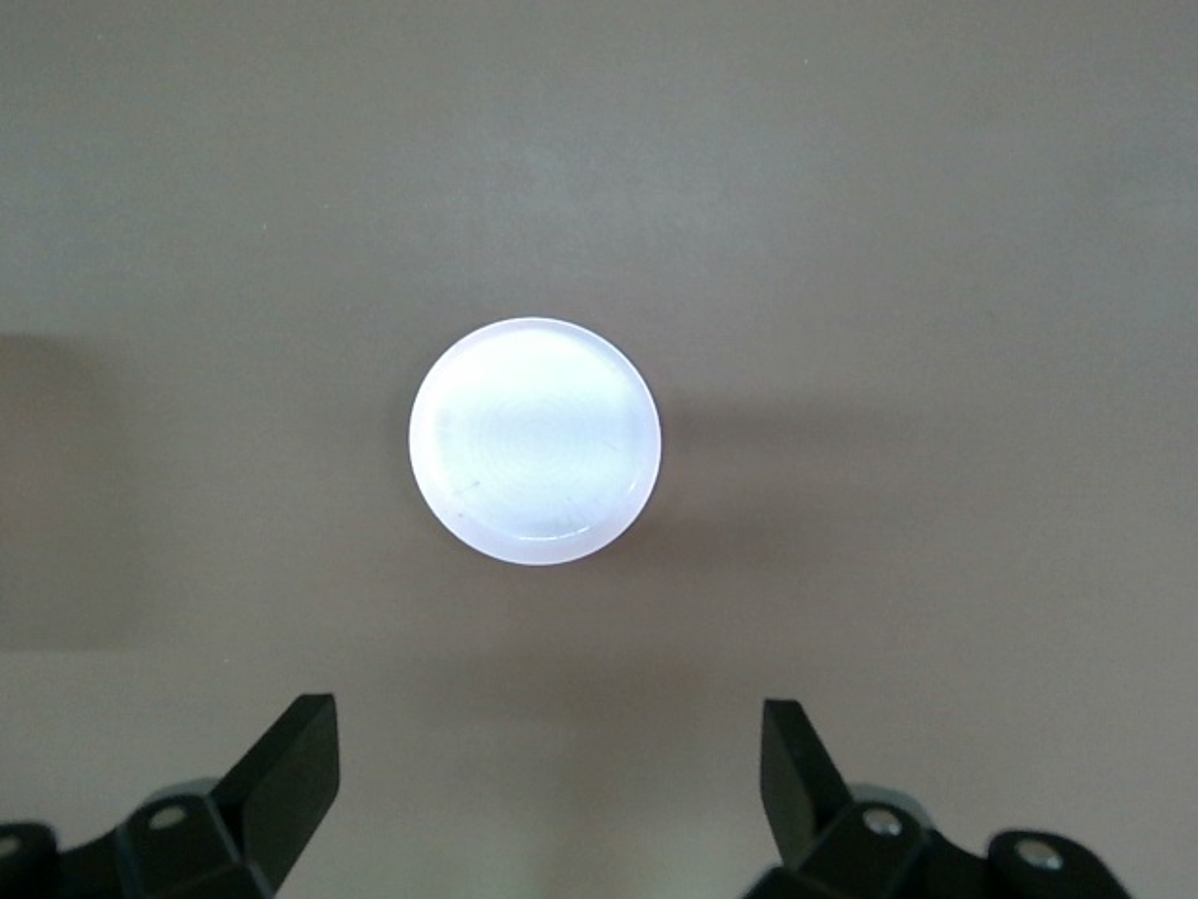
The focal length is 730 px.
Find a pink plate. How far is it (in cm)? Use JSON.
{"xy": [538, 441], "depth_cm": 54.5}
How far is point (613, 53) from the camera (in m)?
0.492
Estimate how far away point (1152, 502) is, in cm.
54.3
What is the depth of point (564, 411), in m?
0.539
